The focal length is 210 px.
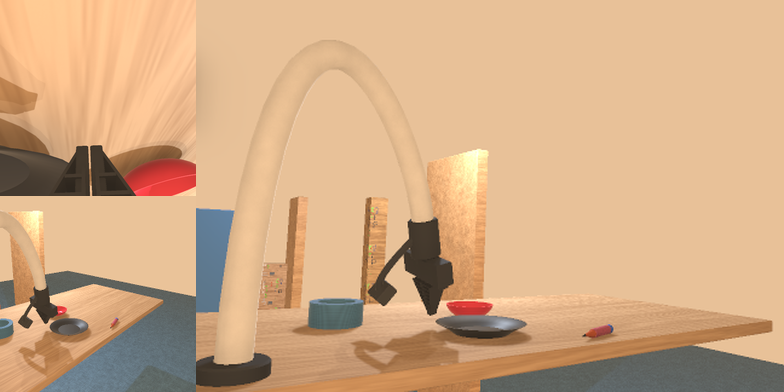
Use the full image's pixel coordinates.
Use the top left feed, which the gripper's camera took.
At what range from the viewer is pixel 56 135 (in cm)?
14.4

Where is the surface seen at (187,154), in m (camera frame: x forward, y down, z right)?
(0.256, 0.067, 0.106)

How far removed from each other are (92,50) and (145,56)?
0.028 m

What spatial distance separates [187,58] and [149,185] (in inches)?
5.34

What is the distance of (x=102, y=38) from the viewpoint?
3.49 inches

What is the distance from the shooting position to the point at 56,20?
0.077 m

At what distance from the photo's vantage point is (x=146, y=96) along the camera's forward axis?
13.3cm

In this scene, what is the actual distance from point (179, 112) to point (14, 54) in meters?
0.127

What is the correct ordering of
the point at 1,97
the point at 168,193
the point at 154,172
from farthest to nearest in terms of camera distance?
the point at 168,193 → the point at 154,172 → the point at 1,97

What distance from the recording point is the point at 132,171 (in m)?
0.232

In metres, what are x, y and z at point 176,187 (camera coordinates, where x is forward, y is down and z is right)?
(0.285, 0.119, 0.104)

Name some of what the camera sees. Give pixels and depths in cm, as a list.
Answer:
- bowl (163,173): 20.6 cm

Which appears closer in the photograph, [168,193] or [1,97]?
[1,97]

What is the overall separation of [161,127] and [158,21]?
0.108 meters

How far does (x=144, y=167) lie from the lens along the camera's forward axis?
0.226 meters

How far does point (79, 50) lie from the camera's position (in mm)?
91

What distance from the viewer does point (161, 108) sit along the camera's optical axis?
0.150m
